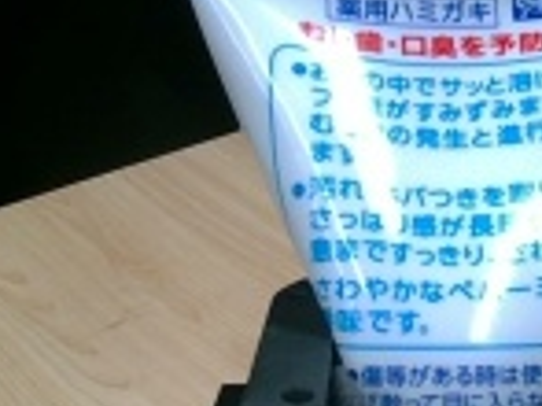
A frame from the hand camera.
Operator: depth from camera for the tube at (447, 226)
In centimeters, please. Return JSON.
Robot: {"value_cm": 8.0}
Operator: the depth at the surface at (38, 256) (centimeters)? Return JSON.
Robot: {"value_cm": 51.5}
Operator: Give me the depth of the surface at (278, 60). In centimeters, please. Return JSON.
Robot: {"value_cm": 8.5}
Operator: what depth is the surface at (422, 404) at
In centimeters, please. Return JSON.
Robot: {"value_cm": 7.9}
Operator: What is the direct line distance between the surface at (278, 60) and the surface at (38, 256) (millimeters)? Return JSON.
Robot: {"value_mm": 455}
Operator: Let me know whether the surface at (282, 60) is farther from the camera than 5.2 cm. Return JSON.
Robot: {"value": true}
